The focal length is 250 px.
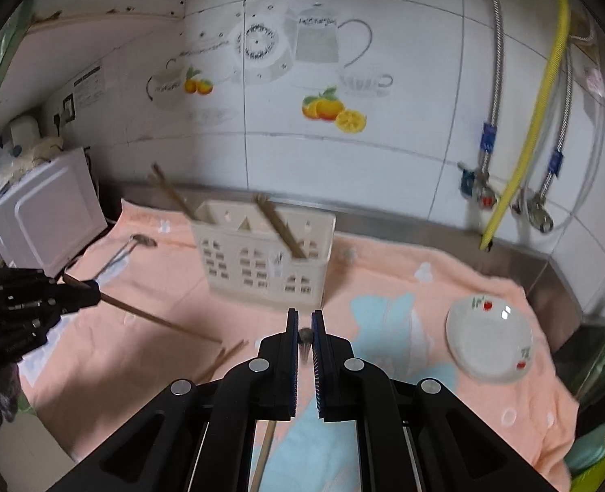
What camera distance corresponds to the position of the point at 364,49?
26.8 centimetres

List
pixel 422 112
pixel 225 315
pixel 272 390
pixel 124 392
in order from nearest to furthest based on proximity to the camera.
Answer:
pixel 272 390, pixel 124 392, pixel 422 112, pixel 225 315

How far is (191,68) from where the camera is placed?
332 mm

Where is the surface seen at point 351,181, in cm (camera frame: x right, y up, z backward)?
(8.0, 10.6, -40.0)

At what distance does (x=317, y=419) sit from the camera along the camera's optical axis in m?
0.246

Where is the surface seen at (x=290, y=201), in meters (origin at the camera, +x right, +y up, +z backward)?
(-0.020, 0.077, -0.430)

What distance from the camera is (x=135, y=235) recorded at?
464 millimetres

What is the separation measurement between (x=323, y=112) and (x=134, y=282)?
447 millimetres

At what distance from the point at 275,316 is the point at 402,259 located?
0.239m

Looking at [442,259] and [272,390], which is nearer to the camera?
[272,390]

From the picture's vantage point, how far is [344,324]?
14.36 inches

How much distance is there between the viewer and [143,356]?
289 millimetres

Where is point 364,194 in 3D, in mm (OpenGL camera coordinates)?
(105, 86, -407)

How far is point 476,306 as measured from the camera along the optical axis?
14.13 inches

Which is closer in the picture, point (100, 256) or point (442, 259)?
point (442, 259)

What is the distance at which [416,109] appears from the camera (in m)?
0.300

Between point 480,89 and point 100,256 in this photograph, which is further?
point 100,256

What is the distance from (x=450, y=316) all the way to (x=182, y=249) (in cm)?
51.9

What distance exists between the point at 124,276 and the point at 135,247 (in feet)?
0.282

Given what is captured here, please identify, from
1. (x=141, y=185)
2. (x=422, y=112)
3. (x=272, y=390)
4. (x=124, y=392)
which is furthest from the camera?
(x=141, y=185)

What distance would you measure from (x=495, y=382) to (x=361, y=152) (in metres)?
0.417

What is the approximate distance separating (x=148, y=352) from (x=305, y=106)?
44.1 centimetres

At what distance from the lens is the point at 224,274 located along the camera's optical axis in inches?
14.14
